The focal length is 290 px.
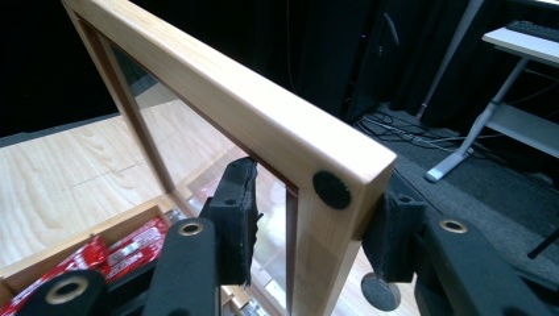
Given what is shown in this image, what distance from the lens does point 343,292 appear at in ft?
1.138

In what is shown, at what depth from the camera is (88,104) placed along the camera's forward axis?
122.2 centimetres

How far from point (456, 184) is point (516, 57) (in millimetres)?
732

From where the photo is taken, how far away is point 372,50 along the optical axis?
1471 millimetres

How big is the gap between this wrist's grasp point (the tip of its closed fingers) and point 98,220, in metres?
0.377

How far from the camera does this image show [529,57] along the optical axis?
41.11 inches

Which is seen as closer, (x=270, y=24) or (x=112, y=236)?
(x=112, y=236)

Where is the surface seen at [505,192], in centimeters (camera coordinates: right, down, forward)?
(122.7, 19.0, 154.0)

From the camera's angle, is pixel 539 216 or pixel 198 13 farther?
pixel 539 216

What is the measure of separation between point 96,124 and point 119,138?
0.218 feet

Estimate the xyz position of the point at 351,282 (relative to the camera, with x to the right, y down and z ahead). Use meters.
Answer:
(0.091, 0.157, 0.359)

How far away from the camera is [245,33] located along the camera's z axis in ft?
4.786

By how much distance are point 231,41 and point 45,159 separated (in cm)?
115.1

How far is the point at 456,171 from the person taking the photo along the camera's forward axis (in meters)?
1.638

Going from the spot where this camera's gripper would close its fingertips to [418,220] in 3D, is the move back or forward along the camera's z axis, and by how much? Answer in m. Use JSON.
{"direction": "back", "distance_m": 0.041}

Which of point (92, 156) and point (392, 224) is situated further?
point (92, 156)

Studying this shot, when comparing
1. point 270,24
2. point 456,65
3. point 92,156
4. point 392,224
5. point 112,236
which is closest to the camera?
point 392,224

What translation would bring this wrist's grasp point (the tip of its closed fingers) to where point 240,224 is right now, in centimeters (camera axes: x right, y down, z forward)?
(-1.9, 1.1, -3.9)

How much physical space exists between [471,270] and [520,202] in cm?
191.1

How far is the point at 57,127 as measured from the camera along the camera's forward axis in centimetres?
118.0

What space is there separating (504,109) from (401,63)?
0.666 m

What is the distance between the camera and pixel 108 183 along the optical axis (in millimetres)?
433

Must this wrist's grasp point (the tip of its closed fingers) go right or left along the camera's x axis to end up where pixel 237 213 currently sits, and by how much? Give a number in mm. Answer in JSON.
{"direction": "left", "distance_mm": 19}

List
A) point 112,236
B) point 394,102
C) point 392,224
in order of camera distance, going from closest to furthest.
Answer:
point 392,224 < point 112,236 < point 394,102

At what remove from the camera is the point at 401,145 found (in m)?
1.775

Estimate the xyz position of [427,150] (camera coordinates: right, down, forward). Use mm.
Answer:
(919, -44, 1764)
